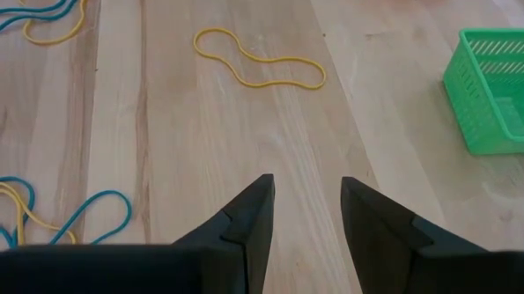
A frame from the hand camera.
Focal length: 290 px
1. To center the green basket located at (504, 75) on the gripper's axis, what sideways and vertical motion is required in cm?
I'd say 22.2cm right and 1.2cm up.
2. depth from camera for the green basket located at (504, 75)
Give it in cm.
Maybe 29.8cm.
